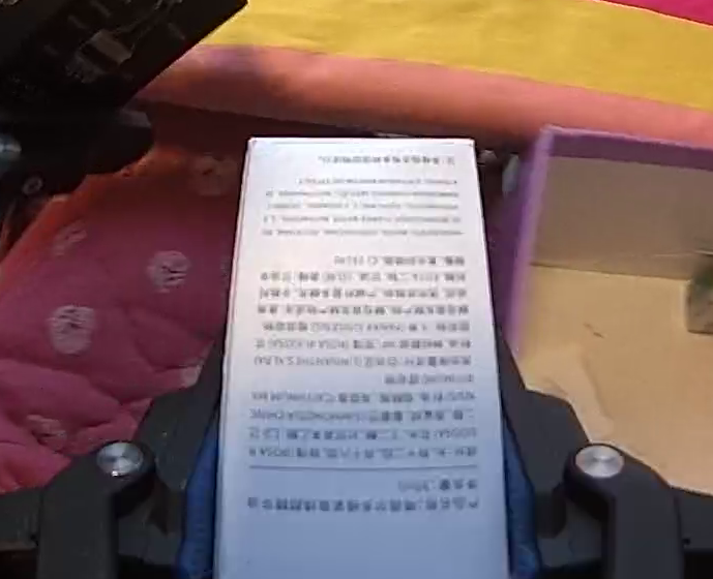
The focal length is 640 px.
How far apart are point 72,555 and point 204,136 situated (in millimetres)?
170

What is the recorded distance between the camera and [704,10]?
0.692ft

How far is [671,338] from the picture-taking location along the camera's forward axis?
0.905 ft

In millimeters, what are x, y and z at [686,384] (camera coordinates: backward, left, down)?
(-272, -155, 50)

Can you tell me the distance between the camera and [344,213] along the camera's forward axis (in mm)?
111

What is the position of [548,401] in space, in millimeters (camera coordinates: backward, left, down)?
(-99, -31, 19)

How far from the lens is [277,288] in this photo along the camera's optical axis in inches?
4.14

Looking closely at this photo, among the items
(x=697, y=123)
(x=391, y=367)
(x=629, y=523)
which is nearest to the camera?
(x=629, y=523)

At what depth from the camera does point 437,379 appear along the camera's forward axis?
98mm

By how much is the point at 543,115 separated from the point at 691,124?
2.21 inches

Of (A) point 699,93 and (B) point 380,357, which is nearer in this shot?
(B) point 380,357

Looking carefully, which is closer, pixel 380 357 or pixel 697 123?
pixel 380 357

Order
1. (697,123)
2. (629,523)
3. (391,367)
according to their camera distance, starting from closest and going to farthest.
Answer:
(629,523) < (391,367) < (697,123)

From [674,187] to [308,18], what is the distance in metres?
0.142

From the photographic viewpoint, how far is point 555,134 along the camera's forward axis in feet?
0.620

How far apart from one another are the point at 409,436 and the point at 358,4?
0.525 ft

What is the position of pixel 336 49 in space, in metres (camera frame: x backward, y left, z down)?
(-0.195, 0.006, -0.077)

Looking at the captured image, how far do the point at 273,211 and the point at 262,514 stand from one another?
52 millimetres

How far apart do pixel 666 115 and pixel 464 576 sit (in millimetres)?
172

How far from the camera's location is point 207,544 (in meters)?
0.085

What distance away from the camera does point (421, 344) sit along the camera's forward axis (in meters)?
0.100

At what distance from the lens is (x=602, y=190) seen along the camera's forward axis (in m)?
0.214

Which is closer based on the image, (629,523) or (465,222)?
(629,523)
